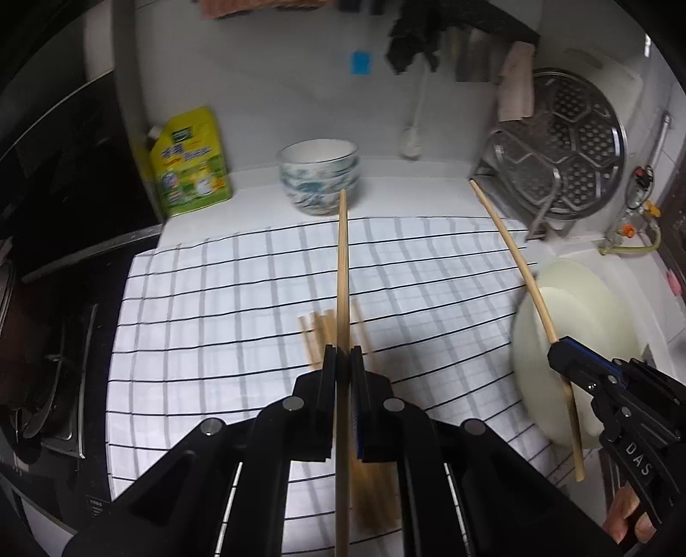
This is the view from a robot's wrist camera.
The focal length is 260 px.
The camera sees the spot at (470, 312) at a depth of 0.322 m.
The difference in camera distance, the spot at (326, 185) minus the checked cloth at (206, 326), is 0.063 m.
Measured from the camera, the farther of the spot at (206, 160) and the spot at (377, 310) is the spot at (206, 160).
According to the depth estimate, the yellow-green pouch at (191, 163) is 0.354 m from the camera.
